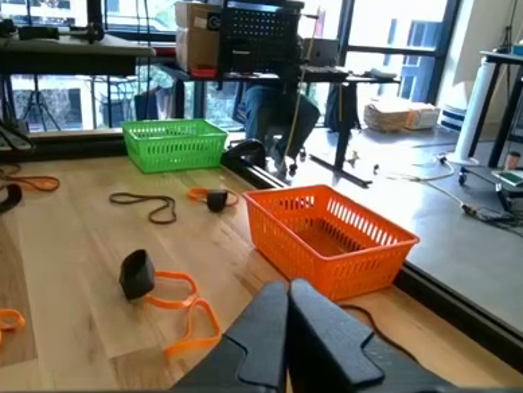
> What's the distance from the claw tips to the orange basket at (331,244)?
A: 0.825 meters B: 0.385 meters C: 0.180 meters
B
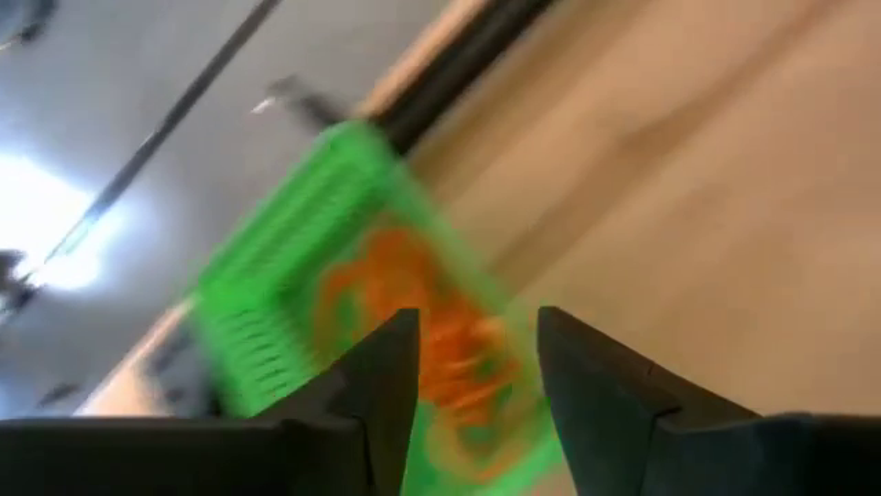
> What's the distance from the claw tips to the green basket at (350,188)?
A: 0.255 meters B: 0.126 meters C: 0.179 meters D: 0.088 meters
B
